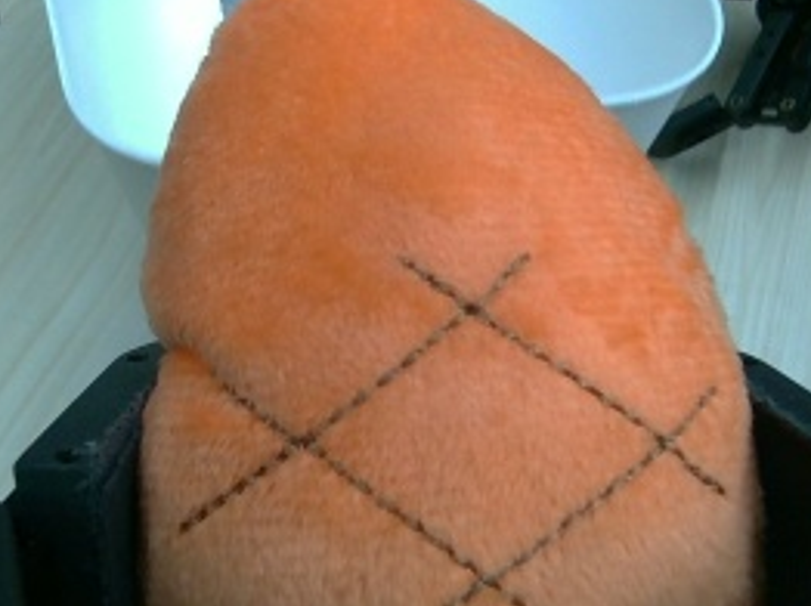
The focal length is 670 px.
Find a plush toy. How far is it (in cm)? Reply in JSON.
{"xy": [450, 499], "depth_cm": 6.2}
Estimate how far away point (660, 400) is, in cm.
6.7
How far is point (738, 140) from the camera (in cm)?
35.4
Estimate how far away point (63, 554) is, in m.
0.07
